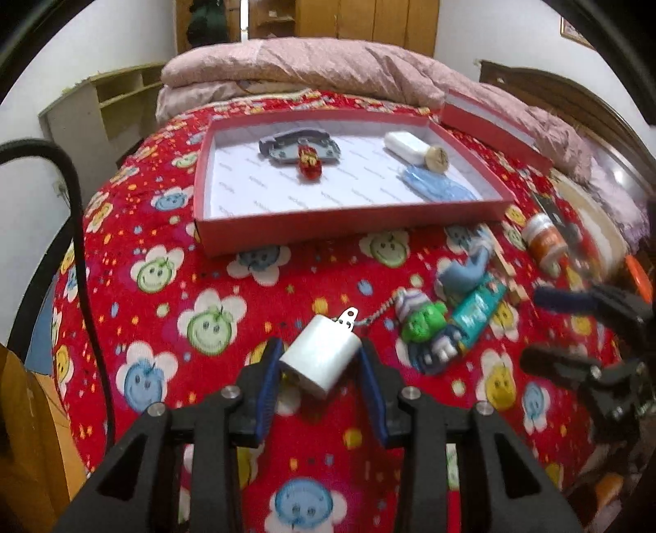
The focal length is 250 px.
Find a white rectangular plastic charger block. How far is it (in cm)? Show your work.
Location: (321, 358)
Edges: (305, 327), (348, 364)
Size in the image = sqrt((348 - 305)^2 + (364 - 327)^2) = 57 px
Real size: about 2.5 cm
Distance = focal length * real size / size in the image = 250 * 2.5 / 57 = 11.0 cm
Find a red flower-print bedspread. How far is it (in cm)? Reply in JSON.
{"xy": [172, 287], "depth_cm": 13.8}
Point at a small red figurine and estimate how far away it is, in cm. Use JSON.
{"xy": [308, 162], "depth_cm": 19.1}
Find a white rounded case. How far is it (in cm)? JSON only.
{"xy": [404, 144], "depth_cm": 22.6}
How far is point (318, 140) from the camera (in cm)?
23.3
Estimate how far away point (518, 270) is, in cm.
17.2
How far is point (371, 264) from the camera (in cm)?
16.0
